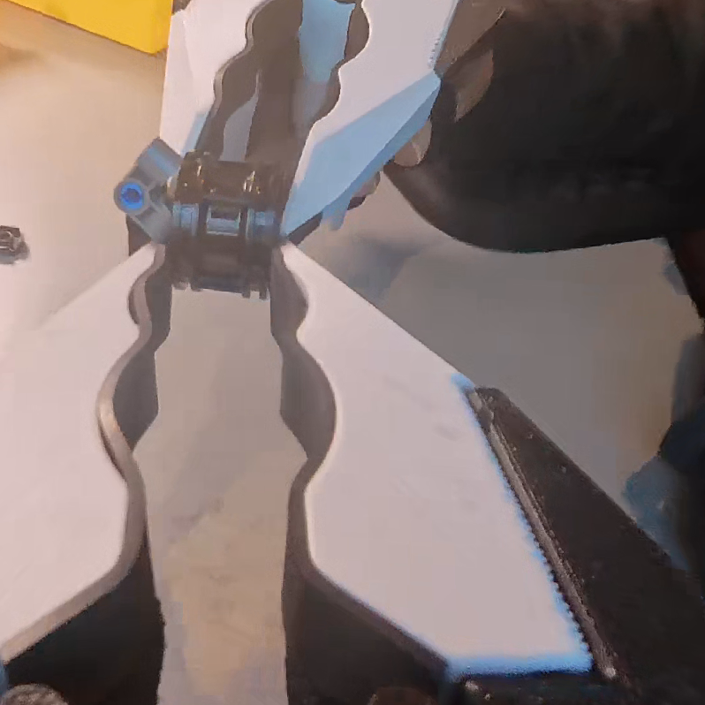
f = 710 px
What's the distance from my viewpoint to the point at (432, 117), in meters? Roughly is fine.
0.22 m
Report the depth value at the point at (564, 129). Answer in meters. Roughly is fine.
0.35 m
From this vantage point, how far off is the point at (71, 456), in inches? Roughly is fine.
3 in
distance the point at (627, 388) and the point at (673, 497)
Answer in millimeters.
51 mm
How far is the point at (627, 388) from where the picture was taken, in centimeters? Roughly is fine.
31 cm
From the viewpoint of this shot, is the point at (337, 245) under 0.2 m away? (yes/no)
no
